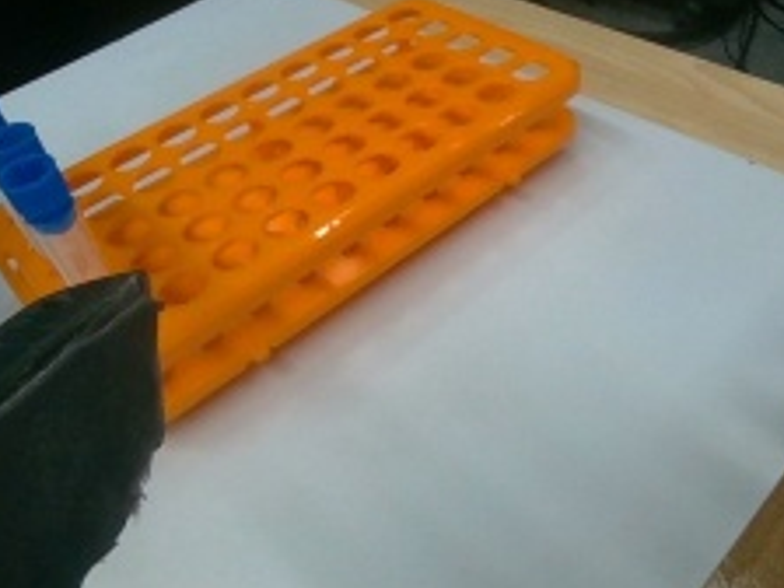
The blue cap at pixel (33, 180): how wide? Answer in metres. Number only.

0.015

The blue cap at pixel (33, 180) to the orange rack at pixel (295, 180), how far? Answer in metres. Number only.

0.111

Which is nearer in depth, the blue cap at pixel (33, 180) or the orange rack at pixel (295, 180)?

blue cap

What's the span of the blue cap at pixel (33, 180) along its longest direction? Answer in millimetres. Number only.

23

